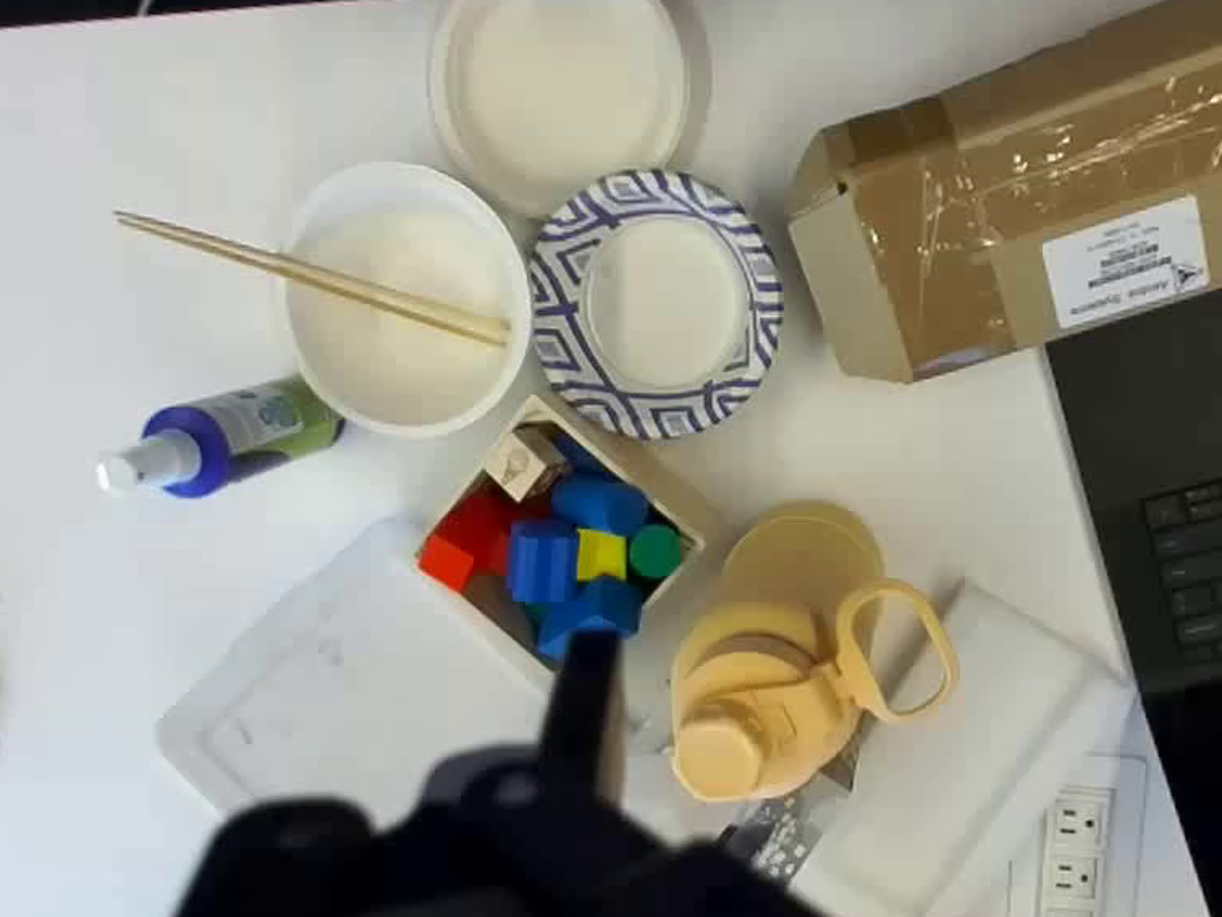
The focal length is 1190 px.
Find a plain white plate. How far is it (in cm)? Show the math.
Pixel: (558, 76)
Edge pixels: (436, 120), (673, 21)
Size in pixels = √((673 - 436)² + (120 - 21)²) = 257 px
Actual size ≈ 14.7 cm
Depth = focal length · actual size / size in pixels = 1190 · 14.7 / 257 = 68.1 cm
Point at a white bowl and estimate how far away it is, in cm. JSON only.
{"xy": [401, 358], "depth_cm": 72.9}
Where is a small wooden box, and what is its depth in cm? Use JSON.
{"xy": [655, 474], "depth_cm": 72.1}
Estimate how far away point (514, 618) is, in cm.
75.4
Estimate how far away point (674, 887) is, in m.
0.093
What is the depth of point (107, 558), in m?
0.828
